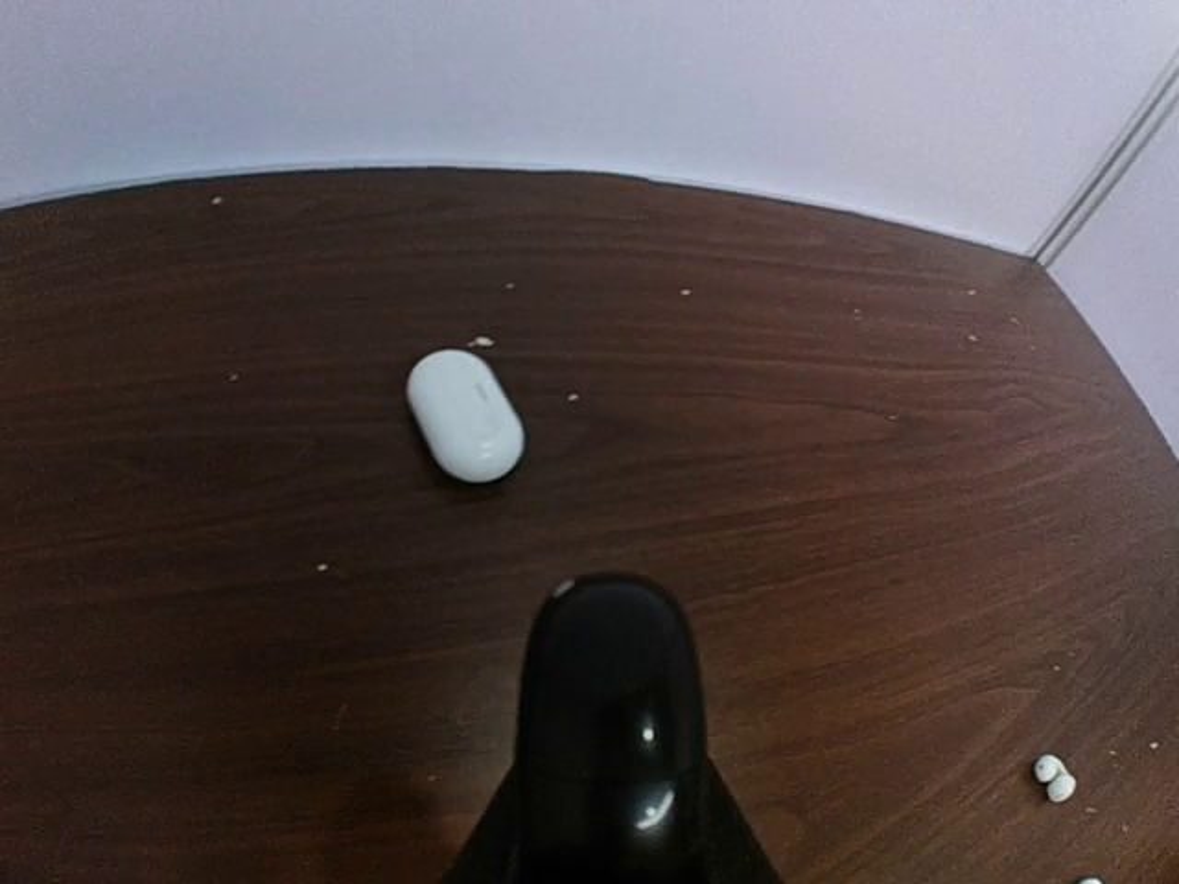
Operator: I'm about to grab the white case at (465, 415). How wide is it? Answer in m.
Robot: Best guess: 0.040 m.
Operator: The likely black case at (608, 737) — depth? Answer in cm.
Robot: Maybe 6.7 cm.
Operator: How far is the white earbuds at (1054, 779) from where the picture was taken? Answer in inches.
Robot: Estimated at 9.4 in.
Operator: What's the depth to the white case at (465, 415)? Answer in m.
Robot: I'd say 0.252 m.
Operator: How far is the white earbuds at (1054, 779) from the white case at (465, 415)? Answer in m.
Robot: Best guess: 0.351 m.
